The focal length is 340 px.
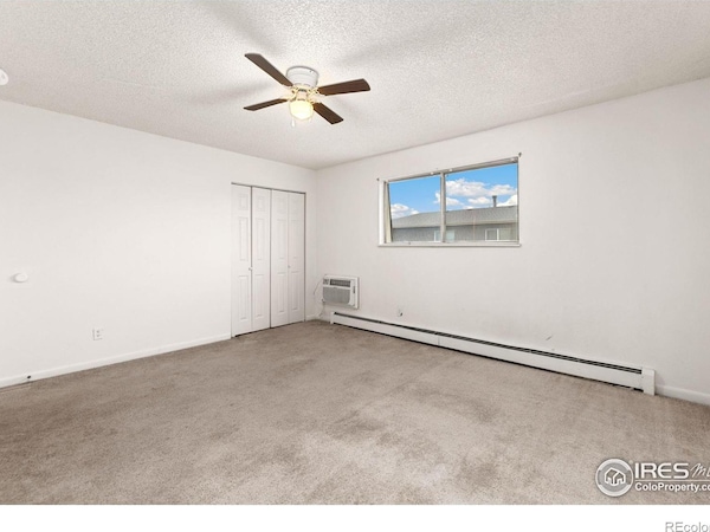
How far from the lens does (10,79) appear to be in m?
2.72

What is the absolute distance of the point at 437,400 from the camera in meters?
2.73

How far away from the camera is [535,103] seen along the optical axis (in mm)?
3080

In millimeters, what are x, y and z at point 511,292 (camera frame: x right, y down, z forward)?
(1744, 295, 3682)

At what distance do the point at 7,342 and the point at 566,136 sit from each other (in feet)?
18.4

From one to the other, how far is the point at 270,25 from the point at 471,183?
9.42 ft

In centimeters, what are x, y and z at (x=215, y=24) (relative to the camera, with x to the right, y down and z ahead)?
(-83, -145, 203)

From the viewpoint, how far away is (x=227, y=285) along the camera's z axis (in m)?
4.75

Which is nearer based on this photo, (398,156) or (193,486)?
(193,486)

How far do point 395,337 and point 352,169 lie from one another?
8.81 feet

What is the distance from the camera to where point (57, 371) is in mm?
3378

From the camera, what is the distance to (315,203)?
5900 mm

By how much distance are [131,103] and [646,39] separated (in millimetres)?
4082

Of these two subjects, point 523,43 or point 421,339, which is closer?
point 523,43

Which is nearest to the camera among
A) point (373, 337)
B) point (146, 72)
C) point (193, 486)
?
point (193, 486)

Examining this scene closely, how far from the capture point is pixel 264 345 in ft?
14.4

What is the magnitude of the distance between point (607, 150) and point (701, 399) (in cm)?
219

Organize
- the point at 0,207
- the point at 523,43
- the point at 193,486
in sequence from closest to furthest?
the point at 193,486, the point at 523,43, the point at 0,207

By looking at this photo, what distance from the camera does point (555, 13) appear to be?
6.25 feet

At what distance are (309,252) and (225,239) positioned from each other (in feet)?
5.06

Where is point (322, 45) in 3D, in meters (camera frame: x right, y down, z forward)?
(-0.21, -1.45, 2.21)

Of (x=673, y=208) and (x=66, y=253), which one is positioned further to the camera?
(x=66, y=253)

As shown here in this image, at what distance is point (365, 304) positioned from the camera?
17.1ft
